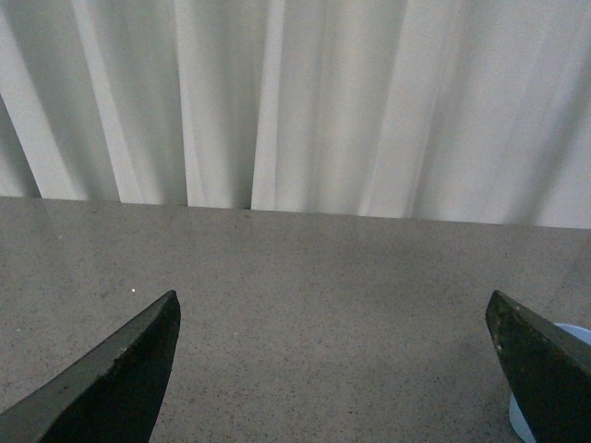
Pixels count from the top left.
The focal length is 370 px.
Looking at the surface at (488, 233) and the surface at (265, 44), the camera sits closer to the surface at (265, 44).
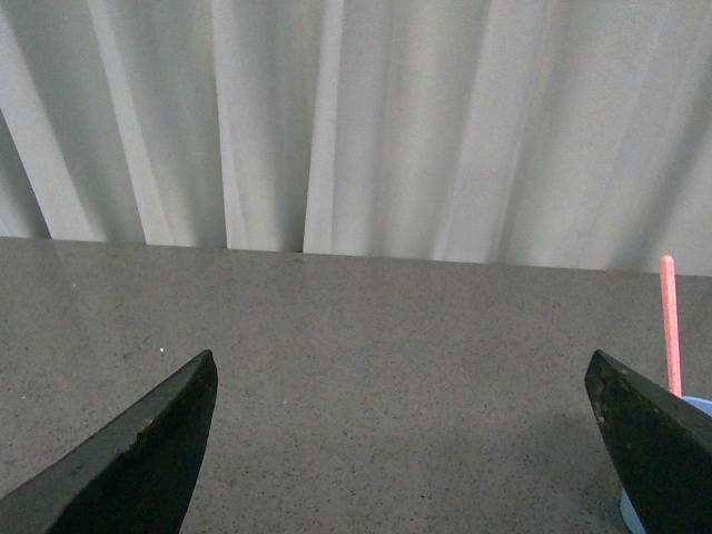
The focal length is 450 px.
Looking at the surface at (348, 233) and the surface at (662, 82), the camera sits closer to the surface at (662, 82).
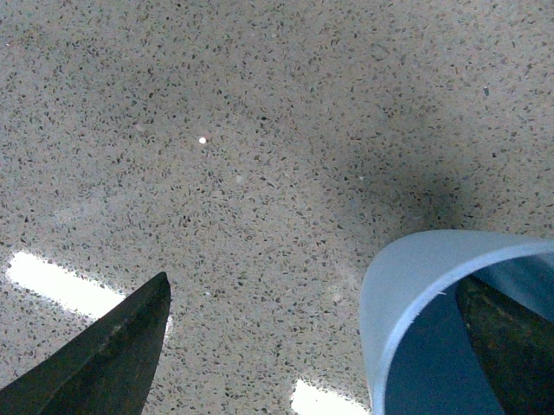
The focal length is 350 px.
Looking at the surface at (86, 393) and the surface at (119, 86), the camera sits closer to the surface at (86, 393).
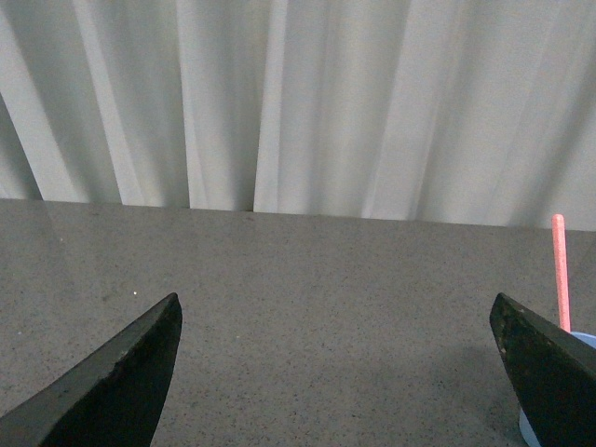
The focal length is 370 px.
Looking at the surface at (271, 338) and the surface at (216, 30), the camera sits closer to the surface at (271, 338).
